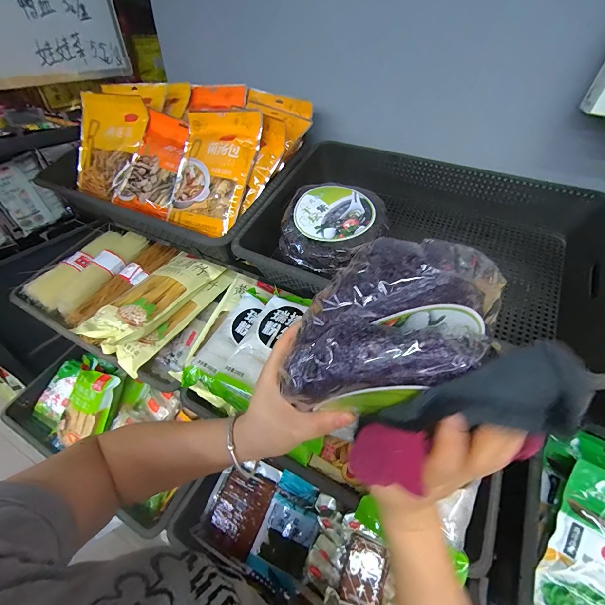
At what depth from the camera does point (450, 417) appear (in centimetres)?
17.9

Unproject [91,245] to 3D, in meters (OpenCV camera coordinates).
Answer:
(-0.606, -0.164, 0.854)

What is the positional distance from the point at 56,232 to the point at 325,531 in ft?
3.68

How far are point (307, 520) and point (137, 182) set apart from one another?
874mm

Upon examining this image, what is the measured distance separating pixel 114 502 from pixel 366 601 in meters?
0.50

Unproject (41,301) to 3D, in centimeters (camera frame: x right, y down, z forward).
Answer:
(-68.0, -0.3, 77.5)

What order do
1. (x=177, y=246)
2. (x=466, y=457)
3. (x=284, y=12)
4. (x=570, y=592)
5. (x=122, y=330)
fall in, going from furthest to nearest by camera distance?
1. (x=284, y=12)
2. (x=177, y=246)
3. (x=122, y=330)
4. (x=570, y=592)
5. (x=466, y=457)

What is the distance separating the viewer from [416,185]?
665 millimetres

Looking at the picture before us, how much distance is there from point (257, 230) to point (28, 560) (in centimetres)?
50.3

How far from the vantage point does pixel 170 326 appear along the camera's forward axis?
2.161 feet

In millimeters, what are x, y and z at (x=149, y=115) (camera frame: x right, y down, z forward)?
(-369, -449, 715)

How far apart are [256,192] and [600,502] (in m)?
0.75

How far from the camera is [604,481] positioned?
430 millimetres

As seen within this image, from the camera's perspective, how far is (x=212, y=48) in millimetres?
1171

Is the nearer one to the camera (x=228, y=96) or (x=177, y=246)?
(x=177, y=246)

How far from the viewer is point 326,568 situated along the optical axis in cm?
57.7

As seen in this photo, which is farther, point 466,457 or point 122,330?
point 122,330

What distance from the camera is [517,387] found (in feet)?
0.55

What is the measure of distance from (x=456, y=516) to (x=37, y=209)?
1235 mm

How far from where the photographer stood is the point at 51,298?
2.543 ft

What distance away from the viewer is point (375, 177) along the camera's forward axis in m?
0.68

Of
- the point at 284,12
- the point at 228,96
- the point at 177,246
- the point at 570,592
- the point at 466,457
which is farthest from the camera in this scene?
the point at 284,12

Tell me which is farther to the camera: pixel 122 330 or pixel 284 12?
pixel 284 12
